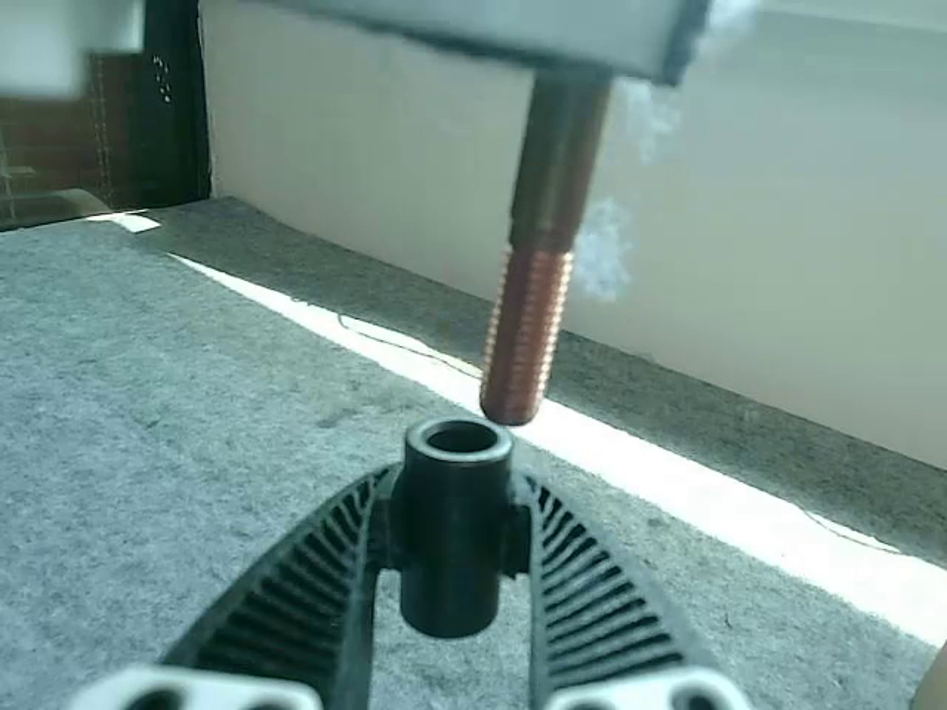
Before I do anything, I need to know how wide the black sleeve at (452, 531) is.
0.021 m.
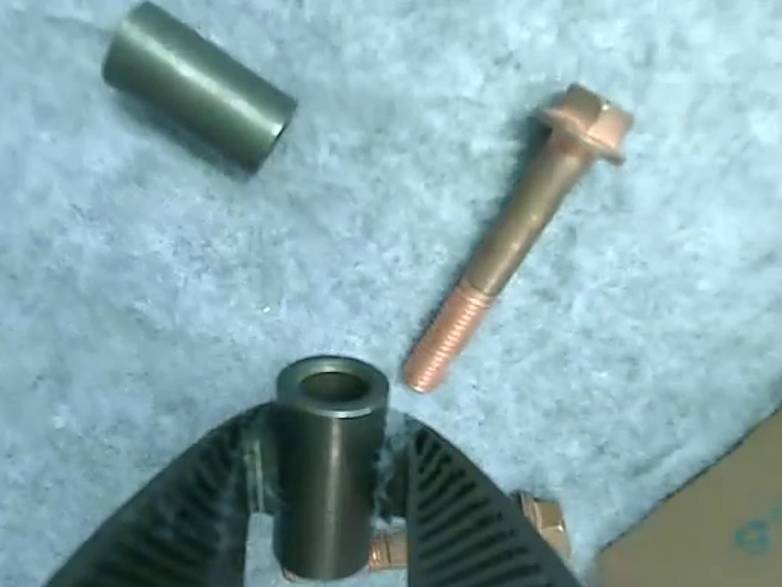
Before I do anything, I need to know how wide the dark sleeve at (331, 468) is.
0.018 m.
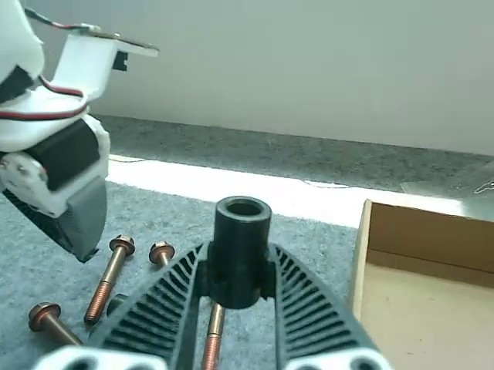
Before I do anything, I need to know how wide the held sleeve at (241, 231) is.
0.019 m.
